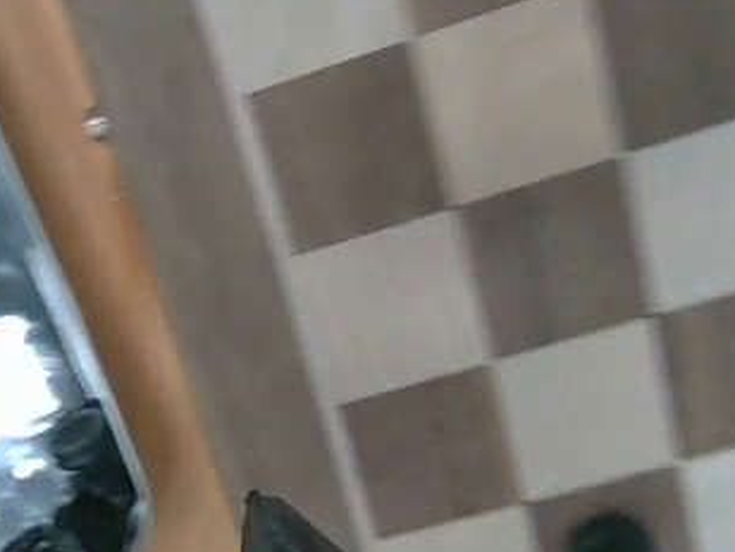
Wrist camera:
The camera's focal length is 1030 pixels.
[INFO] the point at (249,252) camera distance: 19.2 cm.
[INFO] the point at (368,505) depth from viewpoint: 20.7 cm.
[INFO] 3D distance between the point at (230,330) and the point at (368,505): 4.6 cm.
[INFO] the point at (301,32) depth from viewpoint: 18.4 cm.
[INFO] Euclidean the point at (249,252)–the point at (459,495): 6.4 cm.
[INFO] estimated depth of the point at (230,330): 19.5 cm.
